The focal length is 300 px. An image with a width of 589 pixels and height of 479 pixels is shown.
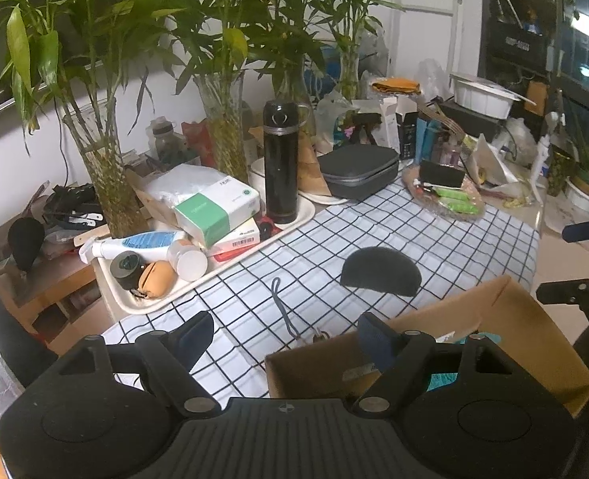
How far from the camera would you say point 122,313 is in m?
0.412

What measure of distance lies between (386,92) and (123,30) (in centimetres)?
83.5

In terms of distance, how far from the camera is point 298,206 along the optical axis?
64.4cm

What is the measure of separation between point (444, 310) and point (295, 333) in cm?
22.6

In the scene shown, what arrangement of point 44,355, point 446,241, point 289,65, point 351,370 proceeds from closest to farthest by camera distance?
point 351,370
point 44,355
point 446,241
point 289,65

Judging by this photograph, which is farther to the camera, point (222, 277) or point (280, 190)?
point (280, 190)

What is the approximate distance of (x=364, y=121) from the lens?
0.771m

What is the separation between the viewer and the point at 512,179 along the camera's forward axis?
602 mm

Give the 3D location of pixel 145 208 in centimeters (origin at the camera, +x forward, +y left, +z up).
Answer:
(54.2, 30.1, 6.5)

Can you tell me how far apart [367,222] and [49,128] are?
3.331ft

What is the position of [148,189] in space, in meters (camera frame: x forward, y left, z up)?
(0.547, 0.298, 0.105)

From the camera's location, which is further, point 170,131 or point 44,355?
point 170,131

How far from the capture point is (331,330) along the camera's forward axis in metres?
0.407

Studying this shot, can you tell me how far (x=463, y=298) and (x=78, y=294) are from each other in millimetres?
883

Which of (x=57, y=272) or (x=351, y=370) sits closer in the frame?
(x=351, y=370)

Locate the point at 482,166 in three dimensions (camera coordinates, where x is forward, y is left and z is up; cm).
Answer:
(71.2, -54.4, 21.6)

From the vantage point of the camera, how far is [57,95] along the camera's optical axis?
0.311 metres

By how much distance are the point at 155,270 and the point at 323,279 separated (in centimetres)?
27.5

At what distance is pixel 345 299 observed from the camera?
452 mm

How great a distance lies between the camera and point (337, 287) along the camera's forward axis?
47.1 cm

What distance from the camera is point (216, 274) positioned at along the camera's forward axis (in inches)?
19.25

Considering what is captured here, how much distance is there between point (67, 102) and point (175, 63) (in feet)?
0.701

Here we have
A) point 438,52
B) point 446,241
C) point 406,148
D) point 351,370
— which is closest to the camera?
point 351,370
